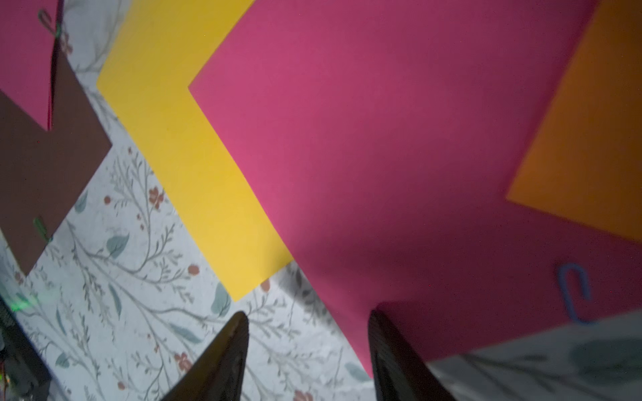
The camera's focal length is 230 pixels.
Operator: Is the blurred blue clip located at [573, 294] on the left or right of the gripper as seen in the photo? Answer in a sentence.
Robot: Compared with the jaws, the blurred blue clip located at [573, 294] is off to the right.
